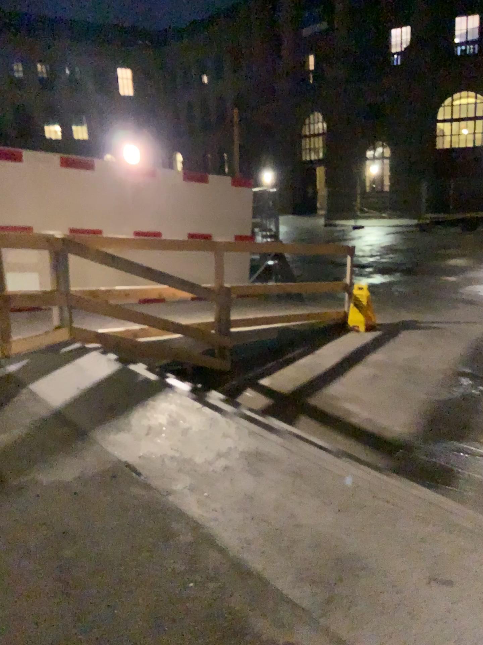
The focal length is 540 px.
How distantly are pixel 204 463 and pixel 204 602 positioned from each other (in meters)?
0.91

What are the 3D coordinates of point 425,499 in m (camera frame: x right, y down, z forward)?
(0.83, 0.83, 2.44)

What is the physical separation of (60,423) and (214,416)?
93 cm

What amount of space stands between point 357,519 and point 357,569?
0.29 metres

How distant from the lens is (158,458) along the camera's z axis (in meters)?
2.75

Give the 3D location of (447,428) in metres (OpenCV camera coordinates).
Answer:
(1.79, 0.98, 4.67)

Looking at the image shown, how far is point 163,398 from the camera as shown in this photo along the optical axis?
11.7 feet

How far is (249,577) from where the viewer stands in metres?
1.88

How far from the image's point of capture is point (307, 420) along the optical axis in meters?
4.78

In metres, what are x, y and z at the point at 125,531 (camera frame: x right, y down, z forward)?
(-0.46, 0.87, 2.19)

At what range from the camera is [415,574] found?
1855mm

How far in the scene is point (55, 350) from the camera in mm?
4730

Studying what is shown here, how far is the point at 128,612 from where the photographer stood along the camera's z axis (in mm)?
1774

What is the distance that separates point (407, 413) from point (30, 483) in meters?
3.48

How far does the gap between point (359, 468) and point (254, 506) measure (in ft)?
2.37

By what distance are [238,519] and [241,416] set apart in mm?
1153

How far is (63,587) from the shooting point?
1919 millimetres

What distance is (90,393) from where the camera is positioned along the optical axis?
372 centimetres
